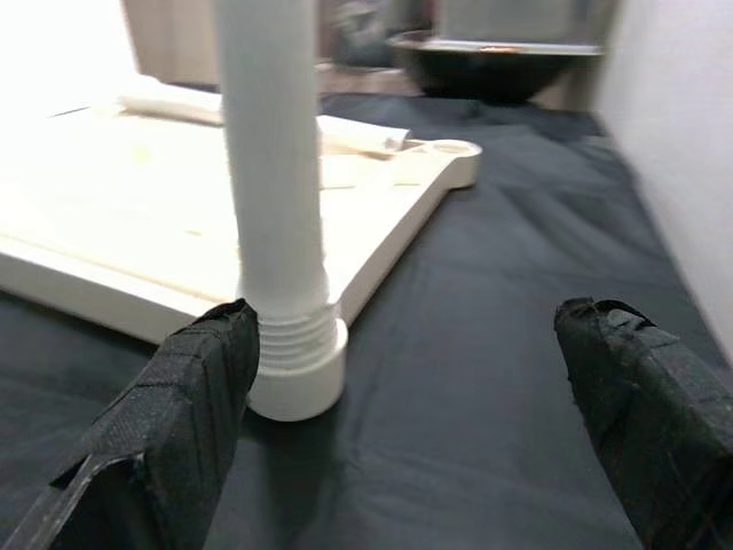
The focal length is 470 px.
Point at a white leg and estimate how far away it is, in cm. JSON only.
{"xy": [306, 367], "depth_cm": 21.8}
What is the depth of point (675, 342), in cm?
7.7
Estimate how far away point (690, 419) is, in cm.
6.4
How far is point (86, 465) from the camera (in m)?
0.06
